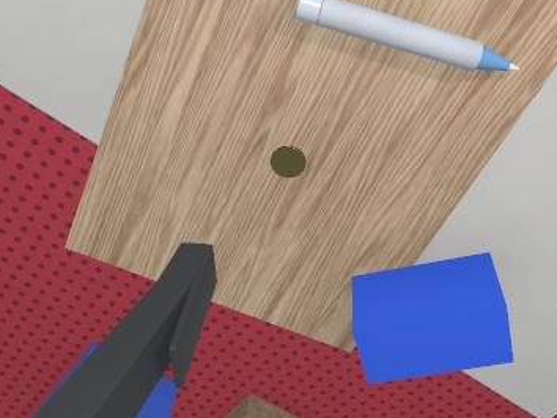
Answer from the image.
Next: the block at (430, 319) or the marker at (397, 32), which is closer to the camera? the marker
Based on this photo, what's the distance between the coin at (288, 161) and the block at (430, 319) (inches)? about 5.4 in
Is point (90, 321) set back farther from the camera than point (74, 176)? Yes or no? yes
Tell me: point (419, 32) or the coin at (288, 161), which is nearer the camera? point (419, 32)
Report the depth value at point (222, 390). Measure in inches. about 71.2 in
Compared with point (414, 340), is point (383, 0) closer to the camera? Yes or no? yes
